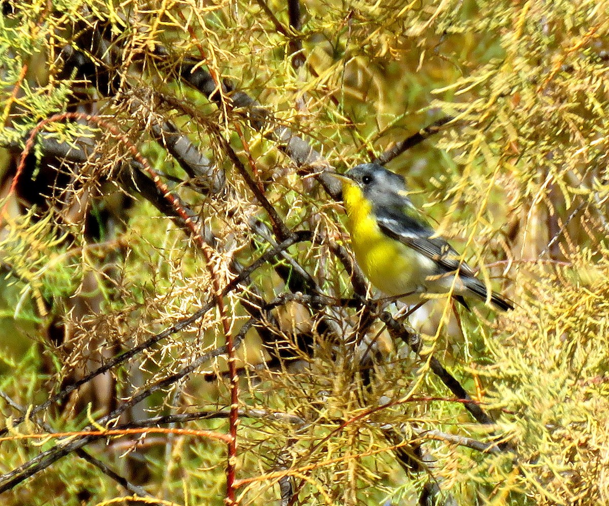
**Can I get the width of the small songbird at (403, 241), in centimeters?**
3.8 cm

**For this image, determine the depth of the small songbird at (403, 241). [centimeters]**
48.7 cm

